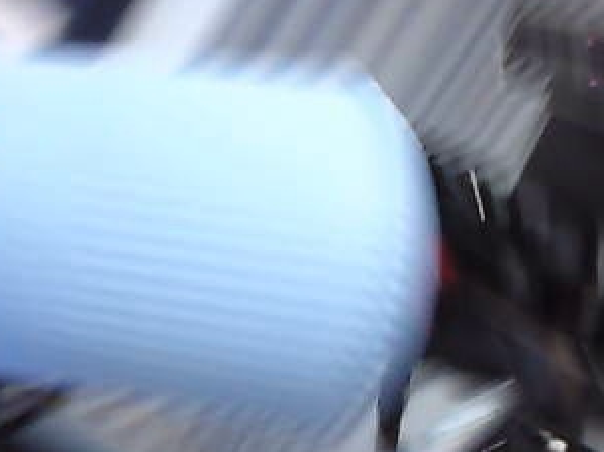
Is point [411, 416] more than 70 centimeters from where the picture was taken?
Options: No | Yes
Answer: No
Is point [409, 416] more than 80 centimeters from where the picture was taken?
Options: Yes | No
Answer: No
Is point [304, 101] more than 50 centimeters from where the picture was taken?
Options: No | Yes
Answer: No
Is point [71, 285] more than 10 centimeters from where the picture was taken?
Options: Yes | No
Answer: Yes
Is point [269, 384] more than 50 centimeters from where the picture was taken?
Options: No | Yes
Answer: No
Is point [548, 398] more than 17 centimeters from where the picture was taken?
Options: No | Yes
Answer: Yes
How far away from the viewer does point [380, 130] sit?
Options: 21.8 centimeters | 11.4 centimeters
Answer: 21.8 centimeters
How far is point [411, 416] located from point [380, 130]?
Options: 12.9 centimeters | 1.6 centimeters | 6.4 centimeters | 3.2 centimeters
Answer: 12.9 centimeters
